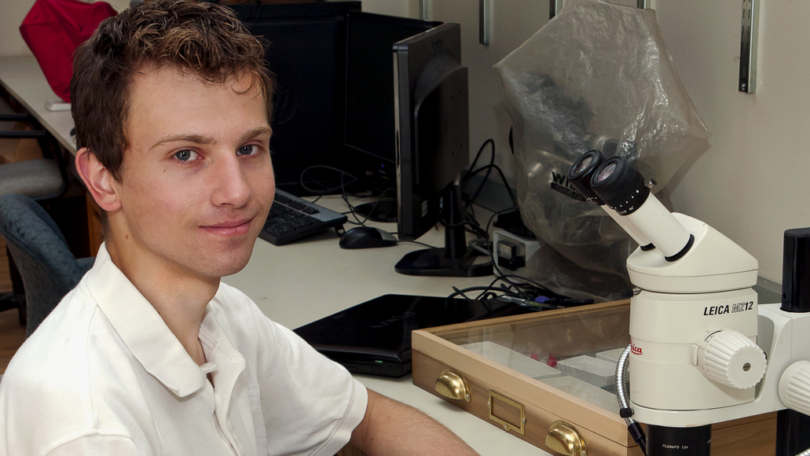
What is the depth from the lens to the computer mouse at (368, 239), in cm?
196.4
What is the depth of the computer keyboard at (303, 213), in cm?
205.7
